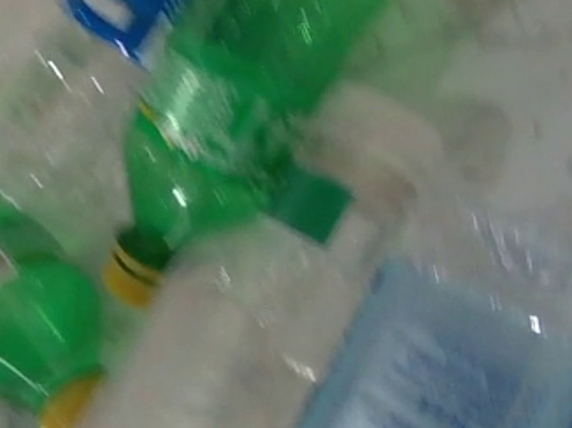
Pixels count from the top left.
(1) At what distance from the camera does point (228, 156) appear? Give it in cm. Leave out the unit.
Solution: 21.6
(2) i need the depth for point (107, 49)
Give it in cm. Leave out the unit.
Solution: 24.3
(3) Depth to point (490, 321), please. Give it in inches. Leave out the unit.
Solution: 6.3
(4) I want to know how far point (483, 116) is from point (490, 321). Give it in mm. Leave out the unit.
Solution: 87
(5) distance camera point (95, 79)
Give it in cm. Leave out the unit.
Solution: 24.5
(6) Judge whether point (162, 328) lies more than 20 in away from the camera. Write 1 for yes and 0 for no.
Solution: 0
